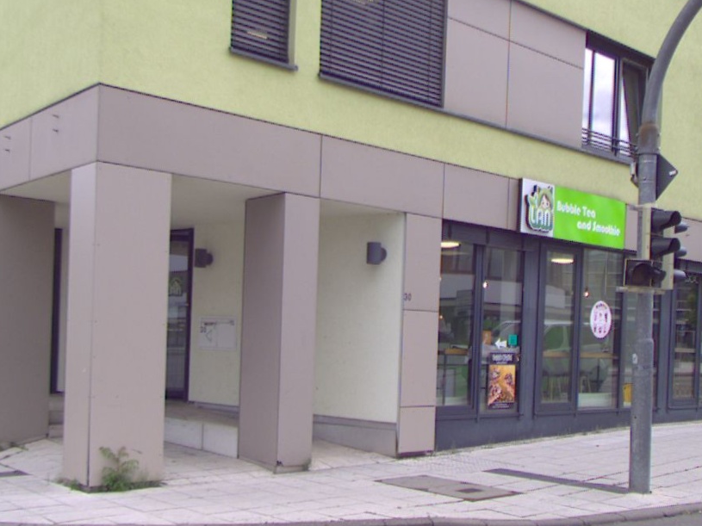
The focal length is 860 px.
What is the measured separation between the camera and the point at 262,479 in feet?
29.9

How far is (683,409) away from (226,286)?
355 inches

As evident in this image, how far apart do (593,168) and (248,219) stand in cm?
625

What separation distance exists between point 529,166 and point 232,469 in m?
6.42

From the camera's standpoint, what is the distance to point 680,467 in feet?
33.6

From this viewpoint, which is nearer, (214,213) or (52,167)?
(52,167)

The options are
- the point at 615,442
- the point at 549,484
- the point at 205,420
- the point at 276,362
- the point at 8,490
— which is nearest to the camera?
the point at 8,490

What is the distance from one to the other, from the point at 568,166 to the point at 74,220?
7897 mm

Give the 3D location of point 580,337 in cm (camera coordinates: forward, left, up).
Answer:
(1411, -378, -120)

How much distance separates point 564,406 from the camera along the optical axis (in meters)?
13.7

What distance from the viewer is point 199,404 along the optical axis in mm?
13097

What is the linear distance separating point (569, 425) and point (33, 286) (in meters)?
8.40

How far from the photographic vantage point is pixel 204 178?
32.2 feet

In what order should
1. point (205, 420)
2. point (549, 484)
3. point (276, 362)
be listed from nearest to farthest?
point (549, 484) → point (276, 362) → point (205, 420)

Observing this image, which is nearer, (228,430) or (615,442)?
(228,430)

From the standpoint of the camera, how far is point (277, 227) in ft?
33.6

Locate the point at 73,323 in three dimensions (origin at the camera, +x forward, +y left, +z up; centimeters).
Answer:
(888, 289, -61)

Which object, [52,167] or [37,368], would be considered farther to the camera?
[37,368]

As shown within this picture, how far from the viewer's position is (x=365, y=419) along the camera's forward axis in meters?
11.6

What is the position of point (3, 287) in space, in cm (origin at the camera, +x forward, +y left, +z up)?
(1108, 451, -32)

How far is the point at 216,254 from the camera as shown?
1333 cm

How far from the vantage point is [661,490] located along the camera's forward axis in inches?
350

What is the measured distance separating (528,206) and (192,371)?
5.73m
